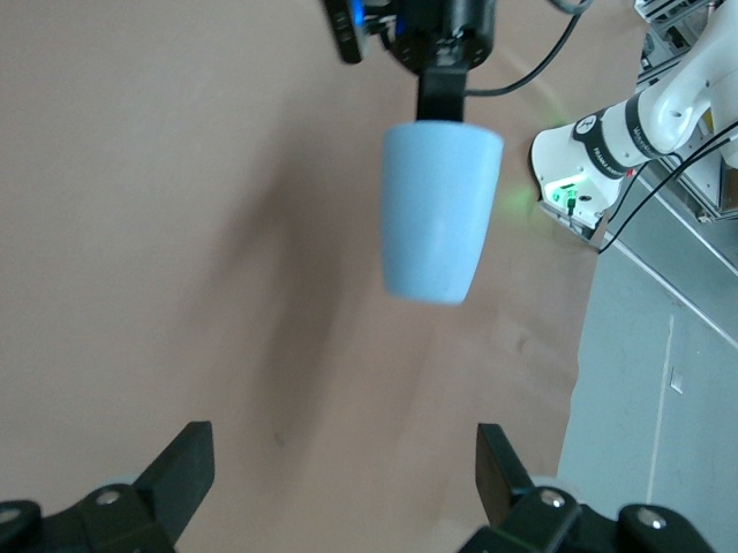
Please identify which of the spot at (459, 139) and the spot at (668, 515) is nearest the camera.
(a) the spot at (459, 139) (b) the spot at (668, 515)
(b) the spot at (668, 515)
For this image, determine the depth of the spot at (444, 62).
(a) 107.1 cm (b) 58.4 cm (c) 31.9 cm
(c) 31.9 cm
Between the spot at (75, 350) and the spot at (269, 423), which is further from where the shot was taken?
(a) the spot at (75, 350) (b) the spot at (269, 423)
(b) the spot at (269, 423)
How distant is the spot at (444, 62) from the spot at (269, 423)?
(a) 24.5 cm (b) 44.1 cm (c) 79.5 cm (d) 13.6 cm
(b) 44.1 cm
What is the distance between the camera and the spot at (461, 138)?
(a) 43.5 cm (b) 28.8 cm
(b) 28.8 cm
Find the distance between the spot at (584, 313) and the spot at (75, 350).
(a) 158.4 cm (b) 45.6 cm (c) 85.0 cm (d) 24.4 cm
(c) 85.0 cm
